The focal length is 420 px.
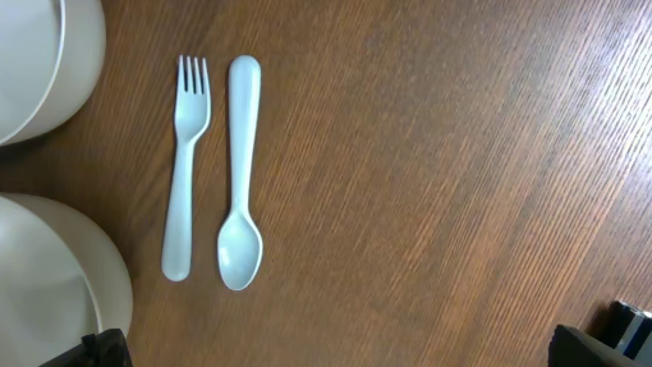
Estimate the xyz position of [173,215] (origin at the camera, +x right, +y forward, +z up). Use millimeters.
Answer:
(-111, 301, -23)

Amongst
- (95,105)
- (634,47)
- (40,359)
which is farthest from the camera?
(40,359)

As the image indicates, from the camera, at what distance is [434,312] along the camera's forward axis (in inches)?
11.39

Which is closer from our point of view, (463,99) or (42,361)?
(463,99)

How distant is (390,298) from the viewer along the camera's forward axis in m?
0.293

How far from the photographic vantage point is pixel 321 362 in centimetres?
30.6

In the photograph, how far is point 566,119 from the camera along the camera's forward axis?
0.863ft

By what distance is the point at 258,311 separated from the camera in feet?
1.009

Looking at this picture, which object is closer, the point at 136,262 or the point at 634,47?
the point at 634,47

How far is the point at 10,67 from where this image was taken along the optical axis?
310 mm

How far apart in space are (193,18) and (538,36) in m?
0.226

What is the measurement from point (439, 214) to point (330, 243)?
3.07 inches

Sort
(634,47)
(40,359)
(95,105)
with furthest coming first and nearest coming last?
(40,359), (95,105), (634,47)

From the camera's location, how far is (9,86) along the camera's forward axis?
31.2 centimetres

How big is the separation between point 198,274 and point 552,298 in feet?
0.830

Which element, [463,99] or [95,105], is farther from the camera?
[95,105]

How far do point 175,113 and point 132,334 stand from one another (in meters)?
0.179

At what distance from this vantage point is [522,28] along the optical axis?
26.1cm

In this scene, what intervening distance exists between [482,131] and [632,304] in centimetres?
15.4

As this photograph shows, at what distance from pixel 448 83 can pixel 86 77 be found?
9.27 inches

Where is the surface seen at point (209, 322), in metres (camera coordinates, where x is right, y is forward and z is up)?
(-0.090, 0.314, -0.107)

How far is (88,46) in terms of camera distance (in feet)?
0.853

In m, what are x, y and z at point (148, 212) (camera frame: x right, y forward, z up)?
(-0.133, 0.311, -0.022)
